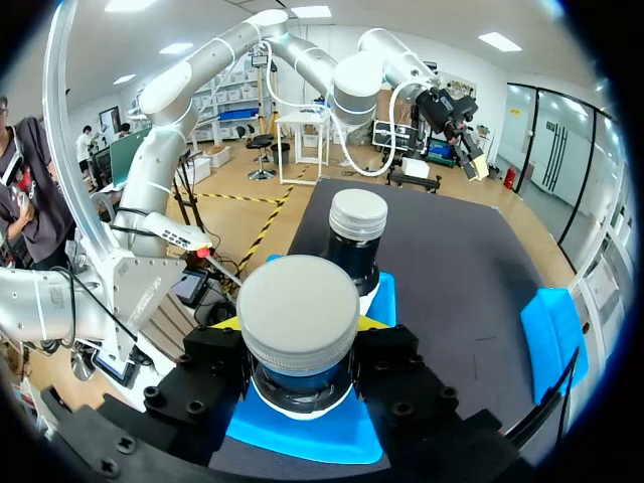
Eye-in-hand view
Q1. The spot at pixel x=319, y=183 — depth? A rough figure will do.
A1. approx. 62 cm

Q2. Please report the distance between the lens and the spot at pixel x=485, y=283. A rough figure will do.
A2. approx. 32 cm

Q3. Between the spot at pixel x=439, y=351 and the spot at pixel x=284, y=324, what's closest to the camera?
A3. the spot at pixel x=284, y=324

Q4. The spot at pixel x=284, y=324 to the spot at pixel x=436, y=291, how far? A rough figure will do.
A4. approx. 35 cm

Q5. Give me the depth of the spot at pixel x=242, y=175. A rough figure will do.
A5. approx. 247 cm

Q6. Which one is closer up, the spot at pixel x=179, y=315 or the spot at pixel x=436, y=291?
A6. the spot at pixel x=436, y=291

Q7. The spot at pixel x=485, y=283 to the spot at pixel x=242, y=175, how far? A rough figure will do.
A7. approx. 261 cm

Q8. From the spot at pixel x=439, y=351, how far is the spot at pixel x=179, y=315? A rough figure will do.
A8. approx. 56 cm

